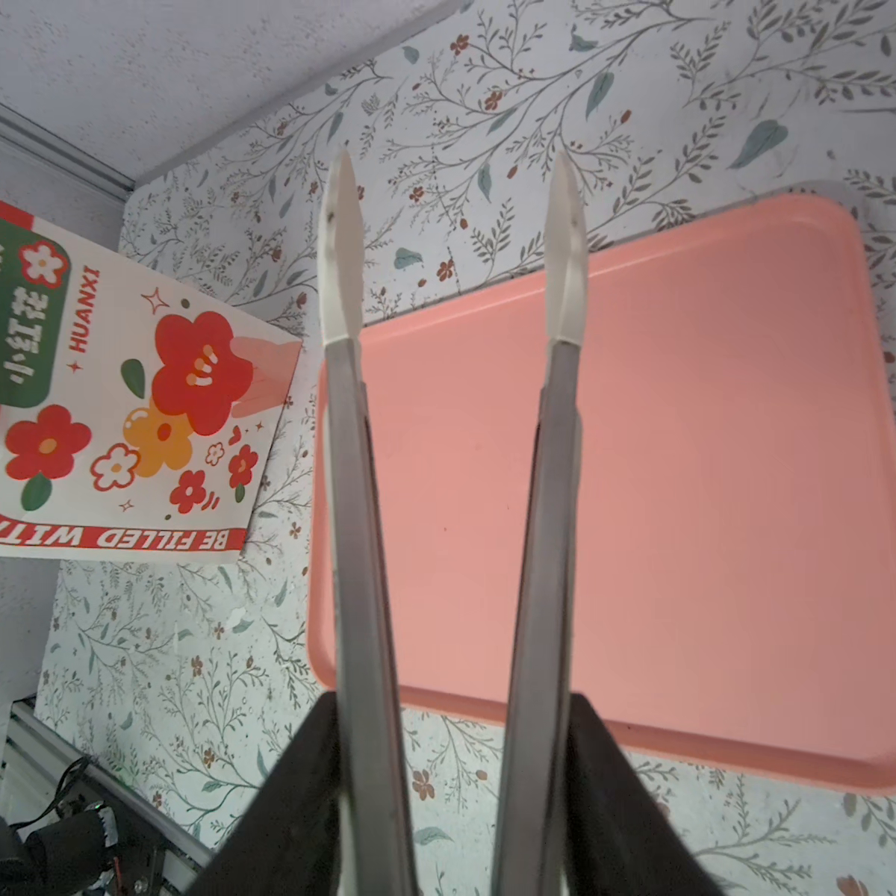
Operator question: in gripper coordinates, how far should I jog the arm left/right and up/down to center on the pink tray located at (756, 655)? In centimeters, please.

15.2 cm to the right / 11.6 cm down

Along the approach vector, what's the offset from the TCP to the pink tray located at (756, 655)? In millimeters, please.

approx. 114 mm

